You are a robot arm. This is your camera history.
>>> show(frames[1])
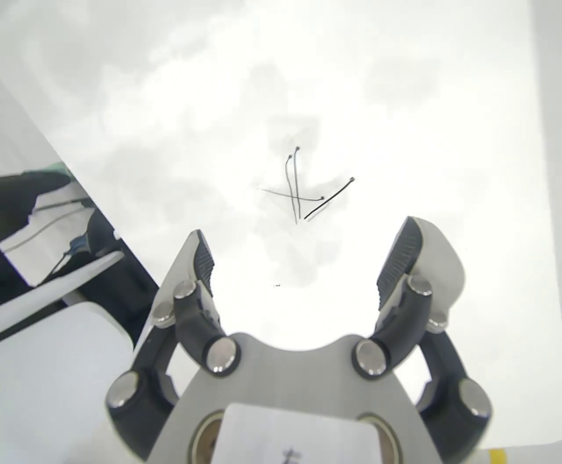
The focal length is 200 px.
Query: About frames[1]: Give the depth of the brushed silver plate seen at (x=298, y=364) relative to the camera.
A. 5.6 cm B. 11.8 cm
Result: A
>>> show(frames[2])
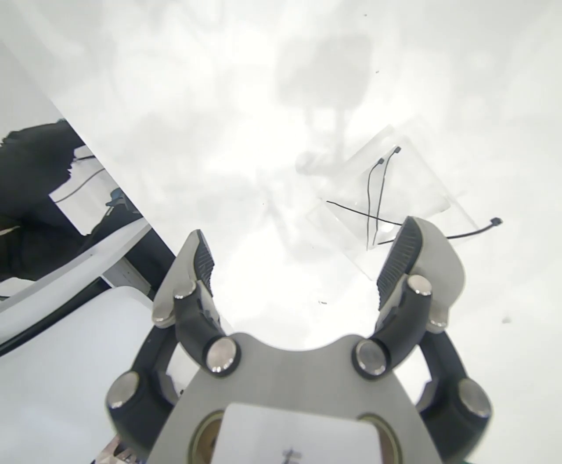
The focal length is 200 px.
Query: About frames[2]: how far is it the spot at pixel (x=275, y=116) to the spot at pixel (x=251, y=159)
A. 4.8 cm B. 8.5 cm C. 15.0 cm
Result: A
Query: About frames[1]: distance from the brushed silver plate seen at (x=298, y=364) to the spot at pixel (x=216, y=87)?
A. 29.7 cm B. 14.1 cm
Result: A
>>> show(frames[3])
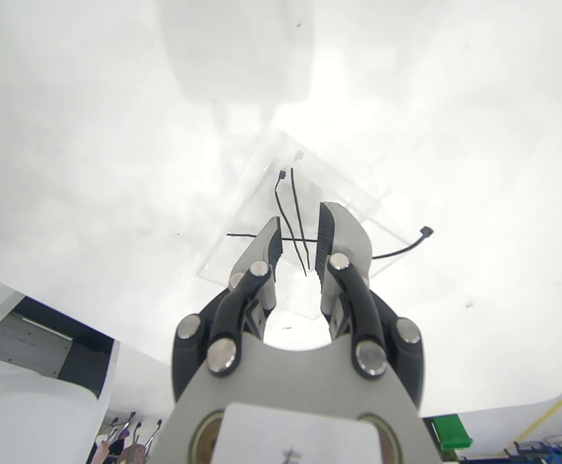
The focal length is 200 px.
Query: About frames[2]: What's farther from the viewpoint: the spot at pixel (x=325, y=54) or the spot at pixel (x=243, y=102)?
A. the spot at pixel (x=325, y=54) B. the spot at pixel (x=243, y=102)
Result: B
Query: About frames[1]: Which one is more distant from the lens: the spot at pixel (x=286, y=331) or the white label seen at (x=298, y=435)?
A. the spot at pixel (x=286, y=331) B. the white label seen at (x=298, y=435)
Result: A
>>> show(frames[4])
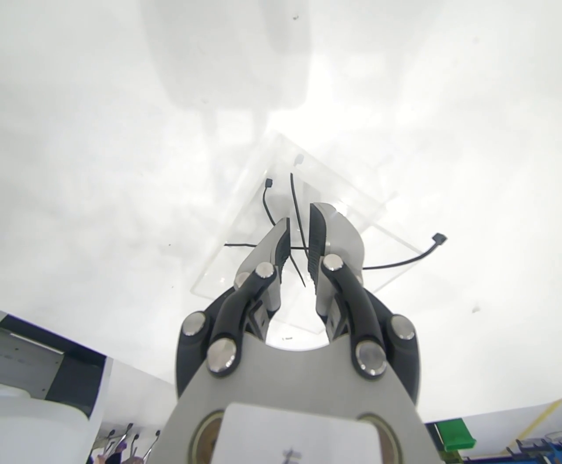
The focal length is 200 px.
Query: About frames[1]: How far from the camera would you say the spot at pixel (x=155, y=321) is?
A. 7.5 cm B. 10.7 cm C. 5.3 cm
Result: A
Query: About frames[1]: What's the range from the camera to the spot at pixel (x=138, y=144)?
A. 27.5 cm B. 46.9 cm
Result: A
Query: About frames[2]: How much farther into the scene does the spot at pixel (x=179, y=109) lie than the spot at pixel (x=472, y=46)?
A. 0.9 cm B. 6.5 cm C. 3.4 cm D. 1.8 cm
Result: B
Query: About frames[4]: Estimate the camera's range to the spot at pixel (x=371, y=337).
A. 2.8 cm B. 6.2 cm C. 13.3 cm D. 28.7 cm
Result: B
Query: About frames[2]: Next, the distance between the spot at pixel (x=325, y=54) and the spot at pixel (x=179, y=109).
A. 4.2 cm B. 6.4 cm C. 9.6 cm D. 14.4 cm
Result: D
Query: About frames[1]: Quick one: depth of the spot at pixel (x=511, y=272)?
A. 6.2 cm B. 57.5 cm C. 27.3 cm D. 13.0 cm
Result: C
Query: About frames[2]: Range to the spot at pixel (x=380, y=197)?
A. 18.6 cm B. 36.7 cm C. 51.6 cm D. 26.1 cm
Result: A
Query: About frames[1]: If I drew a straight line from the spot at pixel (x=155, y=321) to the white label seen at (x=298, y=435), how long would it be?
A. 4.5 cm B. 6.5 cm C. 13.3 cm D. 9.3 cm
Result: B
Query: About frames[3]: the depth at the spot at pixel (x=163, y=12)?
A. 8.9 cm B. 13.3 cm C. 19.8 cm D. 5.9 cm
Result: A
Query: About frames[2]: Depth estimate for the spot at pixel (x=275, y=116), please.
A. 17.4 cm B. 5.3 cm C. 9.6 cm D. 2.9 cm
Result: A
